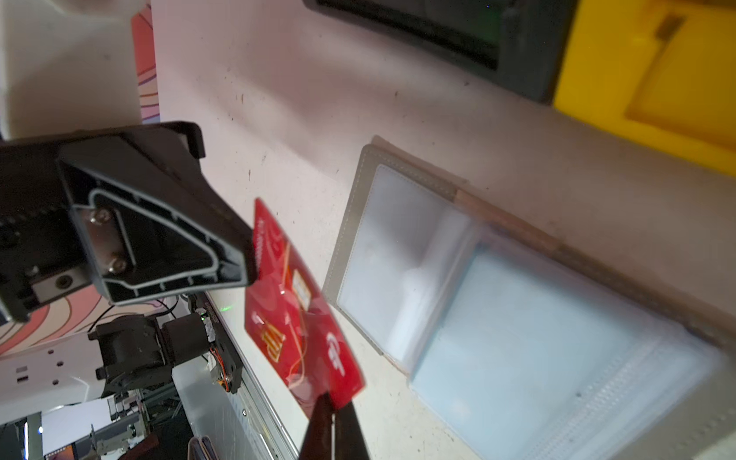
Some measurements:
The spot at pixel 55,263 is less than 7 centimetres from camera, true? (yes/no) no
Camera-to-spot at pixel 424,345 range? Report lengths in cm. 15.3 centimetres
Taking depth into account, what's the distance between the spot at pixel 424,345 and the spot at pixel 55,263? Report lengths in cm. 17.4 centimetres
Which sits further from the lens, the spot at pixel 508,340 or the spot at pixel 520,59? the spot at pixel 508,340
From the camera's point of view, is the spot at pixel 387,339 or the spot at pixel 229,87 farther away? the spot at pixel 229,87
